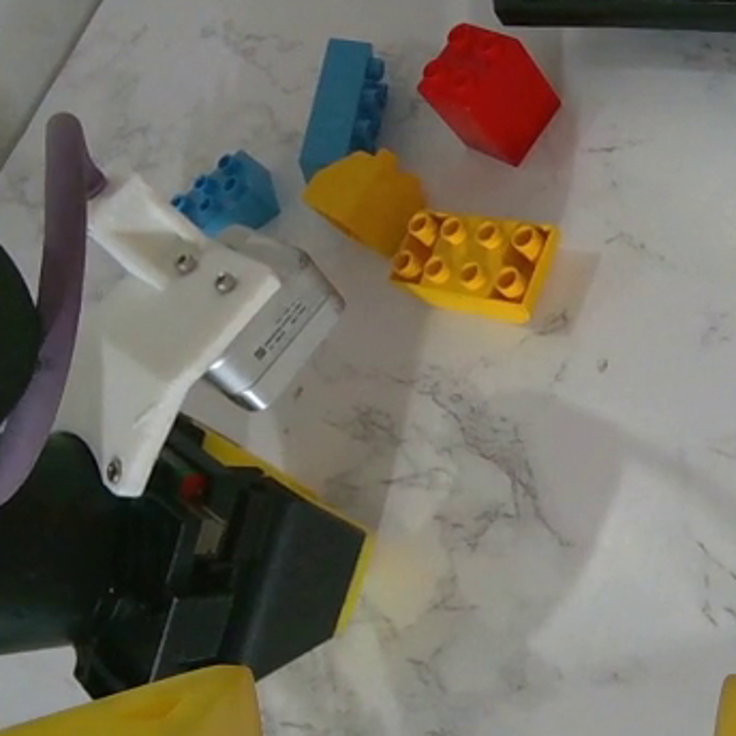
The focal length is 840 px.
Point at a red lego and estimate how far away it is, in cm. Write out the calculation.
Location: (480, 84)
Endpoints: (440, 55), (543, 129)
Size in pixels = sqrt((543 - 440)^2 + (129 - 55)^2) = 127 px
Real size ≈ 4.8 cm
Distance from the camera = focal length * real size / size in pixels = 840 * 4.8 / 127 = 31.7 cm
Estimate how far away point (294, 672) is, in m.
0.301
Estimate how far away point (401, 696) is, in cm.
27.6
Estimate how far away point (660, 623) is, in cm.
24.2
